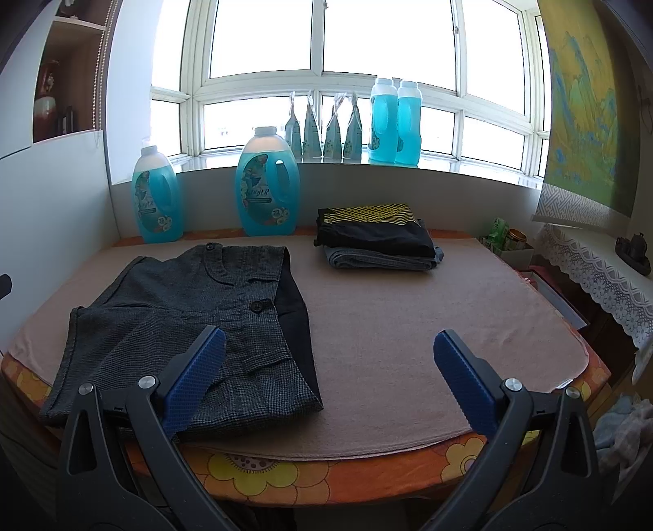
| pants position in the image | x=183, y=314 |
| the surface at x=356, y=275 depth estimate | 47.2 cm. |
